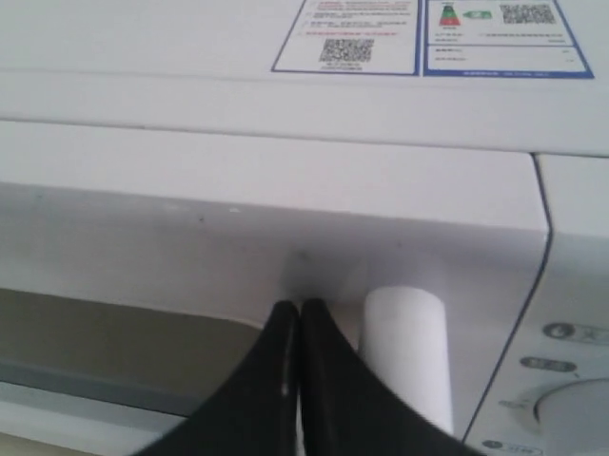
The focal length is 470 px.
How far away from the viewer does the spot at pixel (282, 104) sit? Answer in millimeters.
134 millimeters
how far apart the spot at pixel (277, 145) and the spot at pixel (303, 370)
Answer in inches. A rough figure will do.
2 inches
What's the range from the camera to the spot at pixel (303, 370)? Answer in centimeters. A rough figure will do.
10 centimeters
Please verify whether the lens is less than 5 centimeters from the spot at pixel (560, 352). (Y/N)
N
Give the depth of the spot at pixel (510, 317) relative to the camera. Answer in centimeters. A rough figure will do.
11 centimeters
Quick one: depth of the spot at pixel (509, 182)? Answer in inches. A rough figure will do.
4 inches
